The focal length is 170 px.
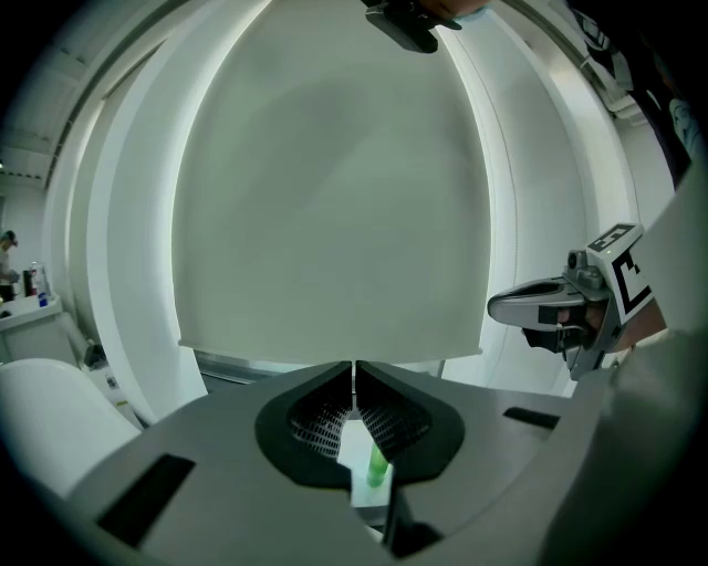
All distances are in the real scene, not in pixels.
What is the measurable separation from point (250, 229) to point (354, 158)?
0.883 ft

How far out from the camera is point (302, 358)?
37.2 cm

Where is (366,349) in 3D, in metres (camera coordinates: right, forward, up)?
(0.028, 0.374, -0.160)

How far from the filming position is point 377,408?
0.267ft

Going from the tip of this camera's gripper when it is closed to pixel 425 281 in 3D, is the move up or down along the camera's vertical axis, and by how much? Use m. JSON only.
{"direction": "up", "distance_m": 0.054}

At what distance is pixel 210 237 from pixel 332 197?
0.303 metres

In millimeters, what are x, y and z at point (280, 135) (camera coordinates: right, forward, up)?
(-167, 286, 330)

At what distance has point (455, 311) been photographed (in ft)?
1.213

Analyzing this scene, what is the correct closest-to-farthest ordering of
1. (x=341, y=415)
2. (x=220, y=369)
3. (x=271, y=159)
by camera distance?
1. (x=341, y=415)
2. (x=271, y=159)
3. (x=220, y=369)

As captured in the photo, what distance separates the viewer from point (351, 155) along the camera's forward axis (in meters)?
0.304

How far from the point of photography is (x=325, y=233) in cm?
32.9

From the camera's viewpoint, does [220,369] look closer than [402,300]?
No

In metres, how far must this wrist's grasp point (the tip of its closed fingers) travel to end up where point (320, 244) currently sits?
0.269

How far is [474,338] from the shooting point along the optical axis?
15.22 inches

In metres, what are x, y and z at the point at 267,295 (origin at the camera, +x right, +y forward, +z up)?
(-0.195, 0.346, -0.031)

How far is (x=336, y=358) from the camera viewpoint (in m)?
0.374

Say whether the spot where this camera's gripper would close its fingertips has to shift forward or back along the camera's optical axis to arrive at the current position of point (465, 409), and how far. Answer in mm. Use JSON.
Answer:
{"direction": "back", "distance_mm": 63}

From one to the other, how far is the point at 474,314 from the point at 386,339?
0.240 m

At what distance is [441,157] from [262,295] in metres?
0.522

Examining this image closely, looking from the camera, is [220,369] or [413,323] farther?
[220,369]

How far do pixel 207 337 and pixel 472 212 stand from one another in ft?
2.490

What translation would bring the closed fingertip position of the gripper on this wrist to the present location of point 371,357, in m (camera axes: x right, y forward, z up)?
(0.031, 0.268, -0.129)

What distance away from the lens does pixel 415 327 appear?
370mm

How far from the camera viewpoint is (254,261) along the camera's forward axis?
0.332m

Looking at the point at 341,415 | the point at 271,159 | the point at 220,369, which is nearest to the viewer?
the point at 341,415

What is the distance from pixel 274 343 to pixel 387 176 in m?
0.456

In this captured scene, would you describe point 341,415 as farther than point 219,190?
No
